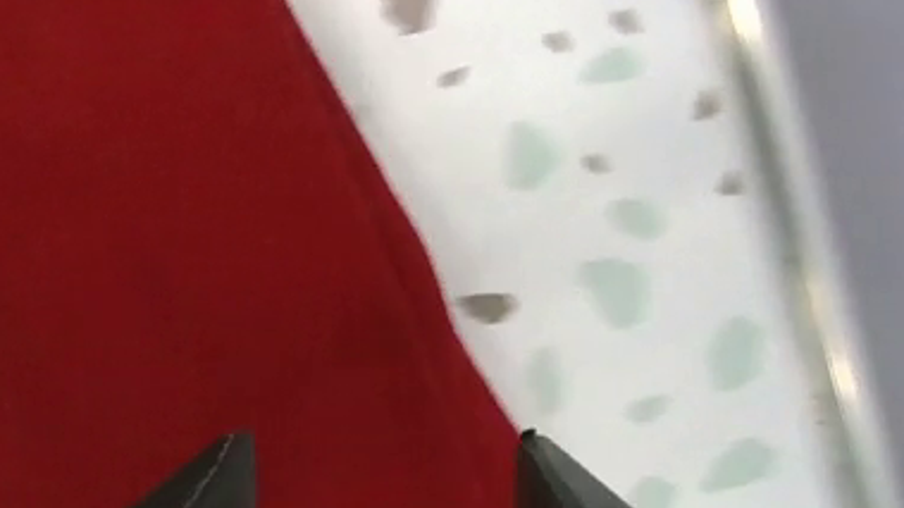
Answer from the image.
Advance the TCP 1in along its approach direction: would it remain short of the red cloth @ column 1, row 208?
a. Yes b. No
a

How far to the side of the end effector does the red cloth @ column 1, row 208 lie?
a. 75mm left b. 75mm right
a

